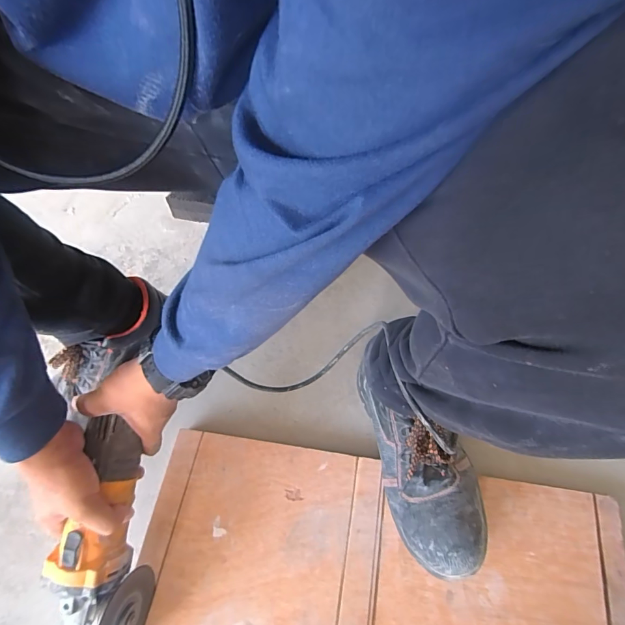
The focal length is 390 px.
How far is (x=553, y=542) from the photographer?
16.48 inches

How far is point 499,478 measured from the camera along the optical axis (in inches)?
18.15

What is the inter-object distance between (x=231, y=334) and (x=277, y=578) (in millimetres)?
334

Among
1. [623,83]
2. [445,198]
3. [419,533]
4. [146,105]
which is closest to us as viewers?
[623,83]

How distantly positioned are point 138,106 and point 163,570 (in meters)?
0.47

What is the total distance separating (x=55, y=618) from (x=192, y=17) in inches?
24.12

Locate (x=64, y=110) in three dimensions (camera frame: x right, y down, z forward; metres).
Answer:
(-0.171, -0.137, 0.291)

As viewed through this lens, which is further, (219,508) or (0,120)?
(219,508)

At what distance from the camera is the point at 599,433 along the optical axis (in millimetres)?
158

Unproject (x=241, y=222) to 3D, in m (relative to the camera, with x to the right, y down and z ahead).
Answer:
(-0.037, -0.046, 0.215)

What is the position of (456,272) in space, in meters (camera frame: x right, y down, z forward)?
(0.062, -0.016, 0.165)

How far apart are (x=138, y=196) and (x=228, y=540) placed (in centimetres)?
62.9

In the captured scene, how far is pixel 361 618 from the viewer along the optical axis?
39.2cm

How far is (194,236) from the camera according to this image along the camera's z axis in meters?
0.72

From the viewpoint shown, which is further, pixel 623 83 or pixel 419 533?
pixel 419 533

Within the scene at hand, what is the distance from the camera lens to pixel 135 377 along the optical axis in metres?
0.36

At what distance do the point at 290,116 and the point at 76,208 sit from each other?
0.76 meters

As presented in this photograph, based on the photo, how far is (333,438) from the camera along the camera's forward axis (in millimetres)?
509

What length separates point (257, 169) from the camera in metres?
0.18

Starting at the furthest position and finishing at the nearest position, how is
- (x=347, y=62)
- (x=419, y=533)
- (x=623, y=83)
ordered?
(x=419, y=533)
(x=347, y=62)
(x=623, y=83)

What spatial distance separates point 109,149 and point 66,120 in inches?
1.28

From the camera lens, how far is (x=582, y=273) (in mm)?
116

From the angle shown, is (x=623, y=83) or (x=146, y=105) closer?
(x=623, y=83)
